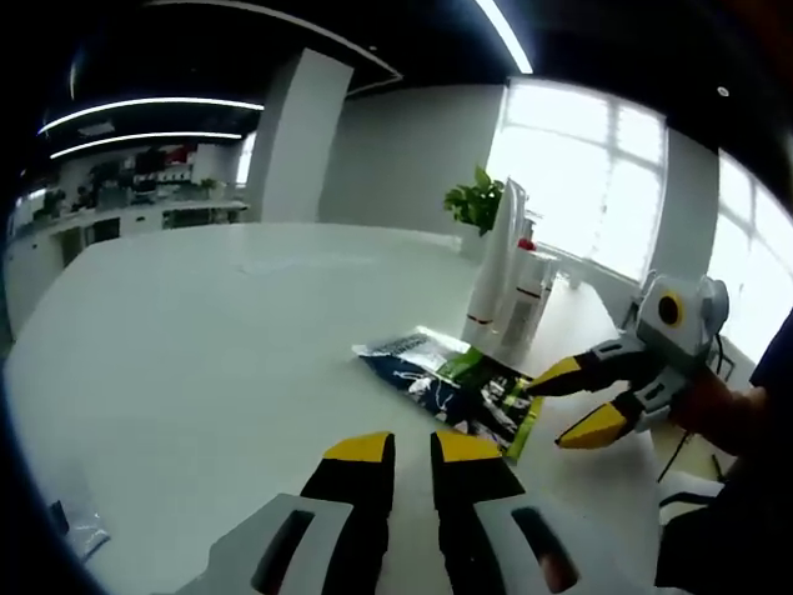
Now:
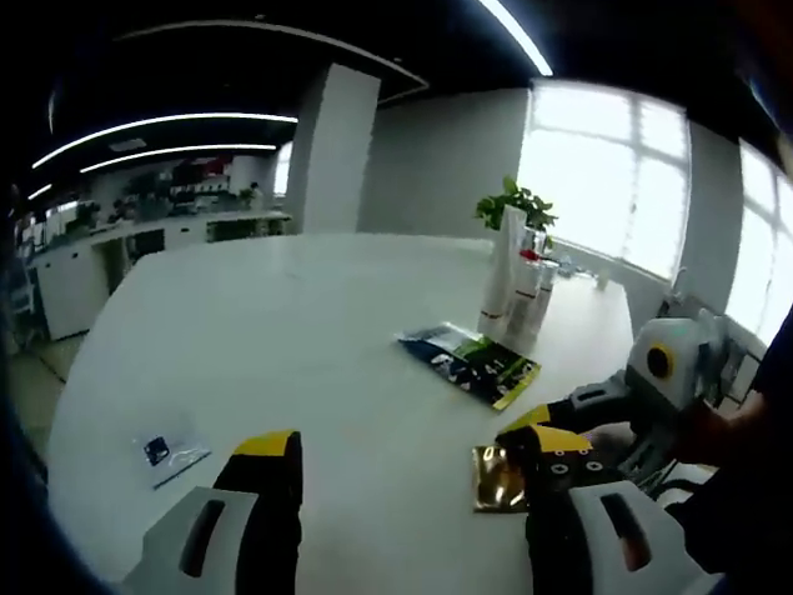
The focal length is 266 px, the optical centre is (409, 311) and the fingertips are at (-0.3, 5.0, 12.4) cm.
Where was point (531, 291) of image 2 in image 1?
[535, 290]
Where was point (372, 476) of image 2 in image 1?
out of view
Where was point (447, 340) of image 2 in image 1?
[426, 354]
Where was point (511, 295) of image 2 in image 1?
[509, 294]
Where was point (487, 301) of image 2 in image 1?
[477, 302]
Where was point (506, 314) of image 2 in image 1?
[499, 319]
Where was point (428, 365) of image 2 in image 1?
[404, 393]
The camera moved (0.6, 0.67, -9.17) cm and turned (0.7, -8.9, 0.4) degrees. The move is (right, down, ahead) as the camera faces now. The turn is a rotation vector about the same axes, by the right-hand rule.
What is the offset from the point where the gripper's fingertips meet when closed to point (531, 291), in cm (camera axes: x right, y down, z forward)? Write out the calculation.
Same point in image 1: (535, 290)
Lens distortion: small
Corrected for the turn = (535, 290) rotated by (-0.7, 8.9, -0.4) degrees = (590, 290)
Parallax in x = 590 - 531 = 59 px
Pixels from centre = 590 - 409 = 181 px
Depth = (focal length * move right - pixels from centre * move ahead) / parallax = (266 * 0.6 - 181 * (-9.17)) / 59 = (159.6 - (-1659.77)) / 59 = 1819.37 / 59 = 30.8 cm
Right of the camera ≈ 15.4 cm
Down from the camera ≈ -2.4 cm
From the fingertips = (right, down, depth) - fingertips = (15.4, -2.4, 30.8) - (-0.3, 5.0, 12.4) = (15.7, -7.4, 18.4) cm
Between the fingers? no
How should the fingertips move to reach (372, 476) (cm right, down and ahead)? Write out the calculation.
Same point in image 1: out of view, so can't triangulate
Depth by eye ≈ 14.7 cm
Right of the camera ≈ -2.4 cm
Down from the camera ≈ 10.7 cm
From the fingertips = (right, down, depth) - fingertips = (-2.4, 10.7, 14.7) - (-0.3, 5.0, 12.4) = (-2.1, 5.7, 2.3) cm
Between the fingers? no
